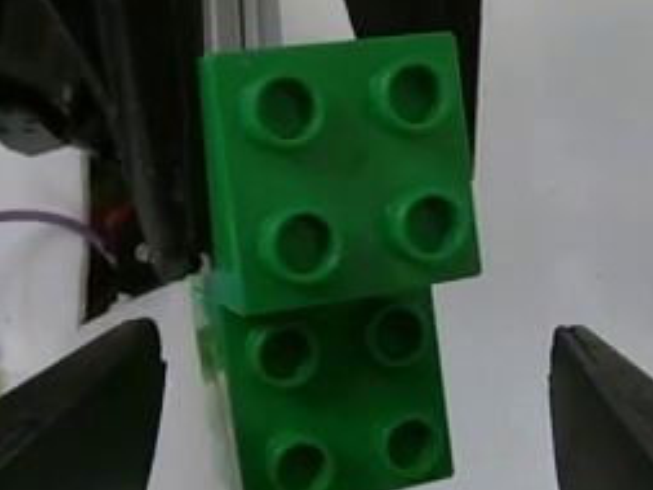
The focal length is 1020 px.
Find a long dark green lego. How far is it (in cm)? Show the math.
Location: (336, 150)
Edge pixels: (210, 186), (469, 160)
Size in pixels = √((469 - 210)² + (186 - 160)²) = 260 px
Real size ≈ 3.2 cm
Distance from the camera = focal length · real size / size in pixels = 1020 · 3.2 / 260 = 12.6 cm
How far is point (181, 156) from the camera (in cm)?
12.9
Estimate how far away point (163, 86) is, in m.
0.126
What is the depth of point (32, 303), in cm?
63.5
